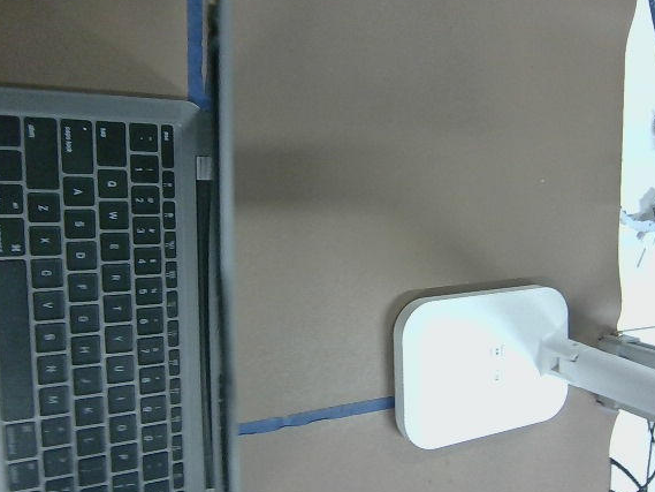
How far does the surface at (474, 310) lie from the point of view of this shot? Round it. 17 in
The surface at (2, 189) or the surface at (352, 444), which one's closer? the surface at (2, 189)
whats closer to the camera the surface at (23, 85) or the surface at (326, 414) the surface at (23, 85)
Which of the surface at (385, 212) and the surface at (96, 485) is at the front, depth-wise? the surface at (96, 485)
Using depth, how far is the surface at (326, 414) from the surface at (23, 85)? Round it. 12 in
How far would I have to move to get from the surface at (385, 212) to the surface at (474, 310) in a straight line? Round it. 4 in
